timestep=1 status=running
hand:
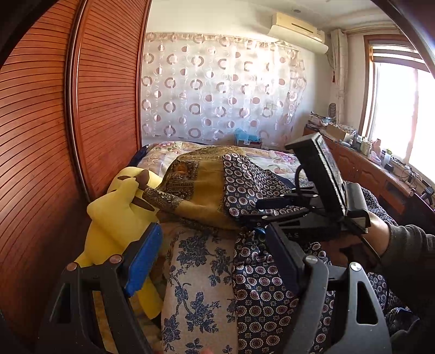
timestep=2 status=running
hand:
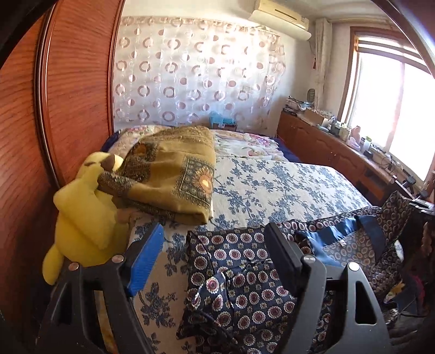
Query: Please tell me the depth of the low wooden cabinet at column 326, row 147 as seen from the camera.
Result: 55.7 inches
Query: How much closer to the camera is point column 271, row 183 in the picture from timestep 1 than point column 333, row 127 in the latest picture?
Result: 43.6 inches
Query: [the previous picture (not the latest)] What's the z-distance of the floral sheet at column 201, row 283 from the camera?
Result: 7.8 inches
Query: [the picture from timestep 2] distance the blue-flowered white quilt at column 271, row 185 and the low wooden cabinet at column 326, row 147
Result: 59.3 inches
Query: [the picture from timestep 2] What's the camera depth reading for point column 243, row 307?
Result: 5.0 inches
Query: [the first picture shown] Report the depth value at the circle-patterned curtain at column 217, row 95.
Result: 72.0 inches
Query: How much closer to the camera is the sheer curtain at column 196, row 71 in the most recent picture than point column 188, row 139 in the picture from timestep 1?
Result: 17.3 inches
